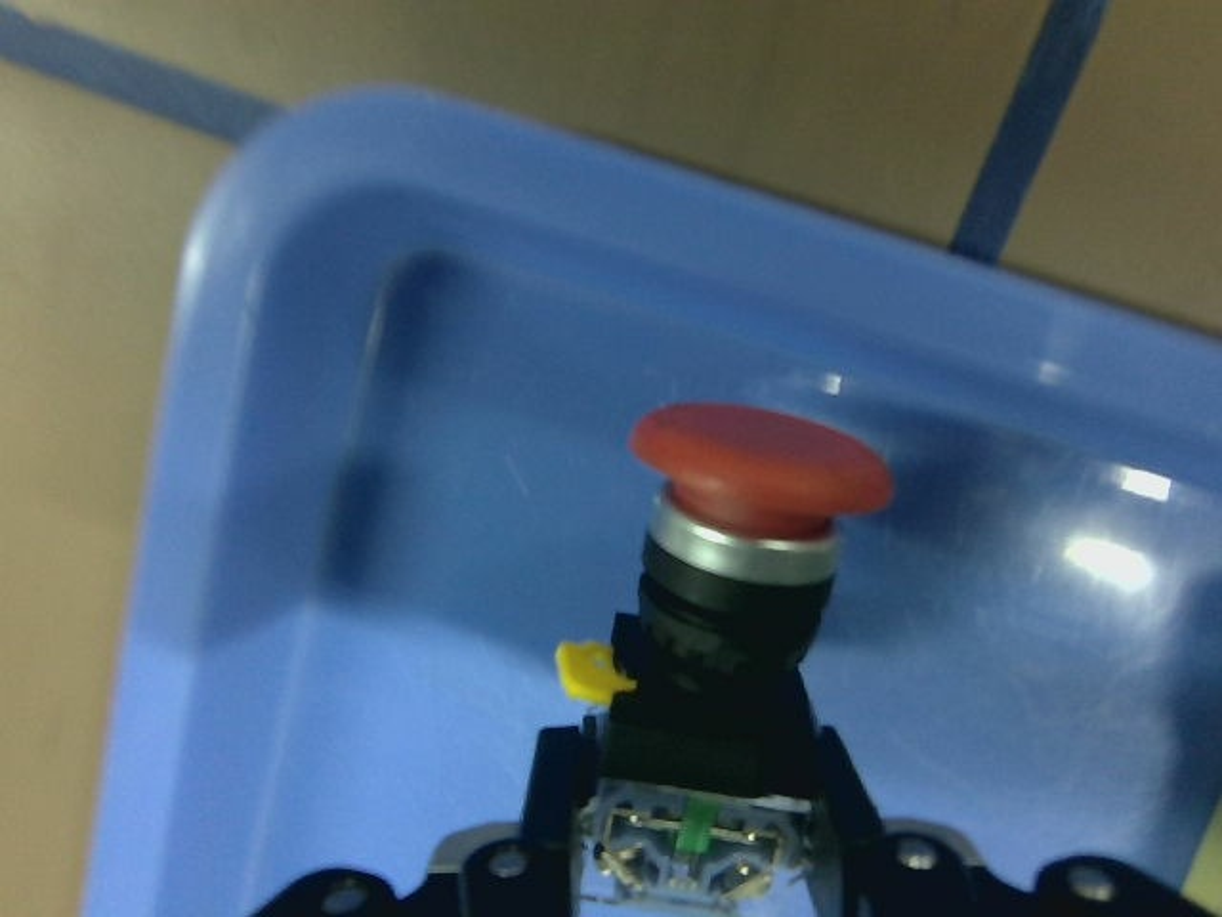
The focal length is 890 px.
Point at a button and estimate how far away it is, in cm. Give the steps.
Pixel: (762, 465)
Edge pixels: (630, 441), (885, 505)
Size in the image = sqrt((885 - 630)^2 + (505 - 441)^2) = 263 px
Physical size: about 3.9 cm
Depth = focal length * physical size / size in the image = 890 * 3.9 / 263 = 13.2 cm
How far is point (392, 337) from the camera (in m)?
0.197
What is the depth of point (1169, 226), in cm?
19.5
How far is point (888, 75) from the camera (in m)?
0.191
